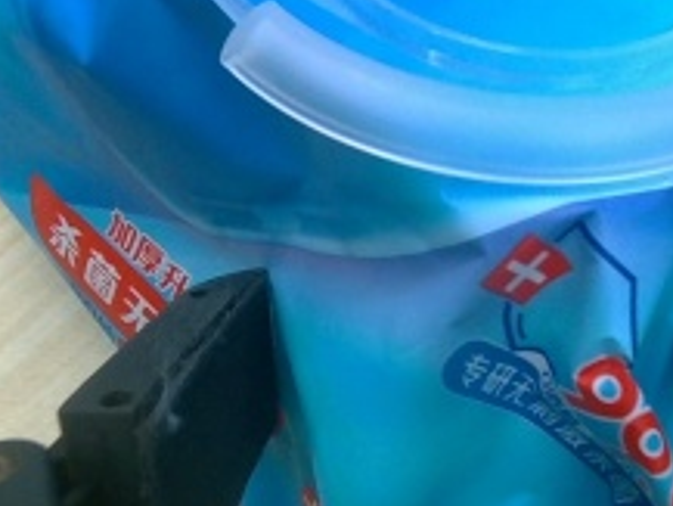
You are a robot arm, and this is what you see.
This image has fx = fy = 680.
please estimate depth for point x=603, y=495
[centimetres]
7.8 cm

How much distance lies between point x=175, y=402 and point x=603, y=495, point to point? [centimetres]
5.1 cm

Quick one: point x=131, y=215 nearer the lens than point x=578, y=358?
no

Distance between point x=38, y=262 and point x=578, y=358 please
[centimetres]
12.4 cm

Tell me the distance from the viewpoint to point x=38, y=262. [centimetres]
15.7 cm

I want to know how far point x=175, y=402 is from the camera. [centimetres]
6.9 cm

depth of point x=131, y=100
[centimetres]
8.5 cm

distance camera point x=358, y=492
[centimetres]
7.9 cm

